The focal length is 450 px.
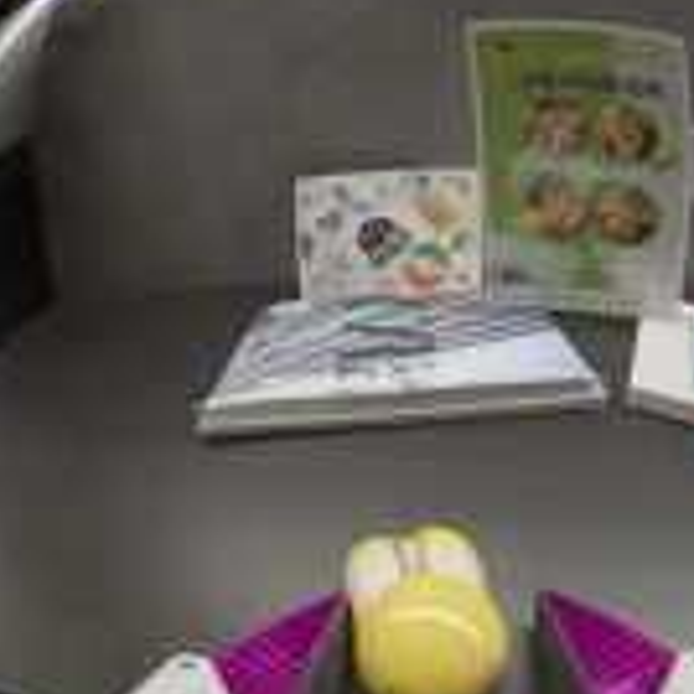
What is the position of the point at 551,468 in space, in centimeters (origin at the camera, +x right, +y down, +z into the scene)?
(12.5, 7.3, 25.1)

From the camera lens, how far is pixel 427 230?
19.78 inches

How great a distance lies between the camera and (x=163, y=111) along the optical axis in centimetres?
58.8

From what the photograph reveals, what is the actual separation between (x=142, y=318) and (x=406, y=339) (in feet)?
1.365

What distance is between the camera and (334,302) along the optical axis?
0.509m

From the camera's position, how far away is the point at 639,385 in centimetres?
28.1

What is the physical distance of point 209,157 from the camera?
0.597 meters

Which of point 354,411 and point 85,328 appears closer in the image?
point 354,411

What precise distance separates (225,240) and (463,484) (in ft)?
1.727

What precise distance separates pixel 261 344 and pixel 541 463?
0.281 m

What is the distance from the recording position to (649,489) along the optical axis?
21.9 centimetres

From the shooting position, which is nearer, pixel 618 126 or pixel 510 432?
pixel 510 432

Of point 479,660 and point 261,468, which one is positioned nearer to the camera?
point 479,660

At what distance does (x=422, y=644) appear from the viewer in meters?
0.119

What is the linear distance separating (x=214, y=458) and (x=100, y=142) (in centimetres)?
67.9

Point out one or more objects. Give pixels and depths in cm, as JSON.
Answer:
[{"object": "smaller card", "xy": [385, 235], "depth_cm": 51.3}, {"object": "desk", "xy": [168, 520], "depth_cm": 25.8}, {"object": "green poster", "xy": [577, 163], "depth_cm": 37.0}]

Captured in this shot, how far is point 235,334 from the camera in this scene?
1.653 feet

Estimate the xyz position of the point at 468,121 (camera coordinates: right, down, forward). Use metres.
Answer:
(0.123, -0.263, 0.459)
